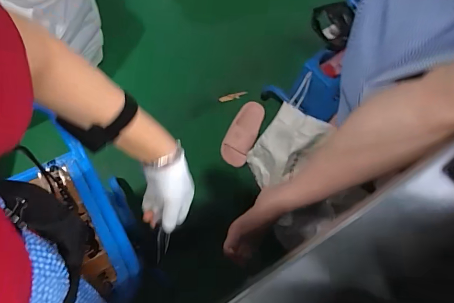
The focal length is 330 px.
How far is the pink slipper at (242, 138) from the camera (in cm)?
111.0
